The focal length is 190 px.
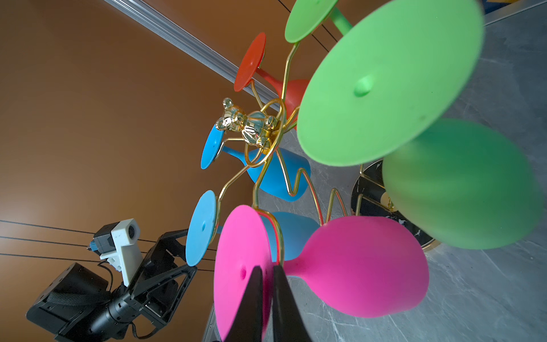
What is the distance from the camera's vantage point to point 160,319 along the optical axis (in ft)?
0.86

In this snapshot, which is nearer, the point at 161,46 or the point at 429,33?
the point at 429,33

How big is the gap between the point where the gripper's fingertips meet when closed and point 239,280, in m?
0.03

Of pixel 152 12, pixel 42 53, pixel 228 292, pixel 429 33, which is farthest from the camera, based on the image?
pixel 152 12

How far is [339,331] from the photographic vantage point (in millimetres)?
348

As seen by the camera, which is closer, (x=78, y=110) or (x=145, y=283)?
(x=145, y=283)

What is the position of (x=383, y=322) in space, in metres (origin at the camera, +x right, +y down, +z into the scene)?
(0.183, 0.231, 0.301)

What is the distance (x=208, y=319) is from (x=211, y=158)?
0.76 m

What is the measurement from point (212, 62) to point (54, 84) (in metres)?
0.44

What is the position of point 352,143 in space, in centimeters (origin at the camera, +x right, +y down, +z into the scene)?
(3.6, -0.9, 8.0)

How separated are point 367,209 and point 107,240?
42.7 centimetres

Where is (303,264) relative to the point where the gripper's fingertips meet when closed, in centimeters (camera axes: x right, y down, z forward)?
(2.5, 0.9, 3.0)

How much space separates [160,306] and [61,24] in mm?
702

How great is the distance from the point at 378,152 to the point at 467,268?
31.3 centimetres

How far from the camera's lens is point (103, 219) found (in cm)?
56.6

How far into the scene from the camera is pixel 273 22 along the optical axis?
1.632ft

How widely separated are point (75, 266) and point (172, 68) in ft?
1.87

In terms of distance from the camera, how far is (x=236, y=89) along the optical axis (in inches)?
9.98

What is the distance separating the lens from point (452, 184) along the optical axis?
117mm

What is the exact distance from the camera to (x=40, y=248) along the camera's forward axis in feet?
1.64

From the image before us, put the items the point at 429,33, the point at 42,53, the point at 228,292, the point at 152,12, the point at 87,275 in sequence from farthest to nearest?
the point at 152,12
the point at 42,53
the point at 87,275
the point at 228,292
the point at 429,33

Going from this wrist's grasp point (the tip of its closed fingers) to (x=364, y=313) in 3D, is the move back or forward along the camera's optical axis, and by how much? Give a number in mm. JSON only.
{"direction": "forward", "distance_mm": 28}

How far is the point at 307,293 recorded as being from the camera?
1.400 ft

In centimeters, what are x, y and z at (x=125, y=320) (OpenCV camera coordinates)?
(-22.2, 22.8, 30.0)

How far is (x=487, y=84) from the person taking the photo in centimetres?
29.0

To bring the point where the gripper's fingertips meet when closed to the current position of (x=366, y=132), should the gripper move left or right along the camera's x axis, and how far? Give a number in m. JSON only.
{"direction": "right", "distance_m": 0.041}

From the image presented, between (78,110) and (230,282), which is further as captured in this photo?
(78,110)
